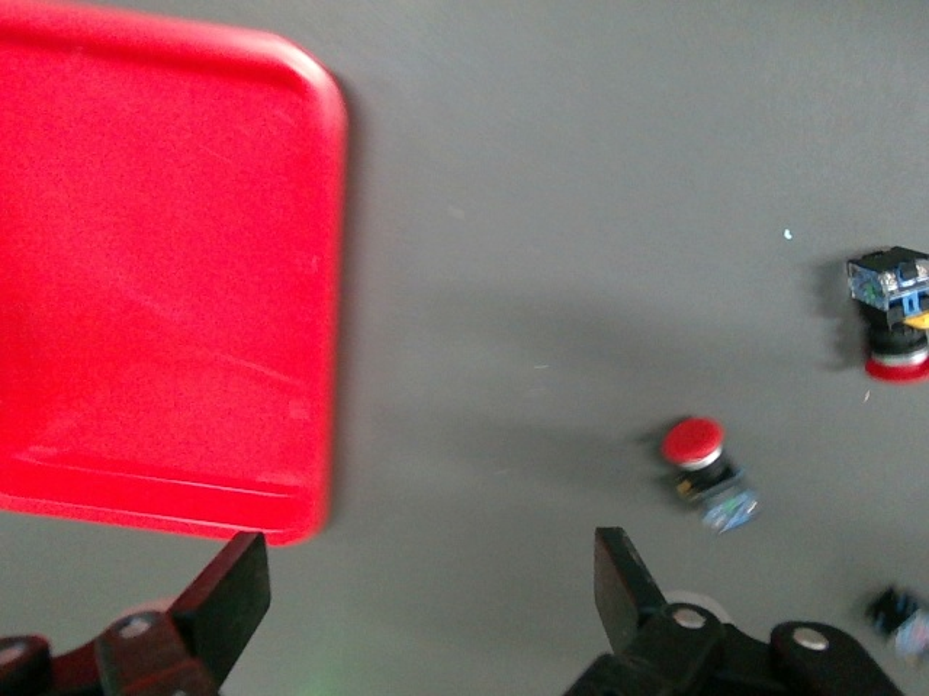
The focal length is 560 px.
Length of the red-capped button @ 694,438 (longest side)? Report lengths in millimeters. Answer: Lengthwise, the red-capped button @ 694,438 comes in at around 45 millimeters.
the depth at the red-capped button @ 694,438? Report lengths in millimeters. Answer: The distance between the lens and the red-capped button @ 694,438 is 389 millimeters.
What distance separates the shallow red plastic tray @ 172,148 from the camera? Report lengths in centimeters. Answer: The depth of the shallow red plastic tray @ 172,148 is 34.8 centimeters.
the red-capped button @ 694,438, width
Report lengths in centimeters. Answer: The real width of the red-capped button @ 694,438 is roughly 2.8 centimeters.
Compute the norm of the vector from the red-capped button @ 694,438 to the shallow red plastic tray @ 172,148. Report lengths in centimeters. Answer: distance from the red-capped button @ 694,438 to the shallow red plastic tray @ 172,148 is roughly 39.2 centimeters
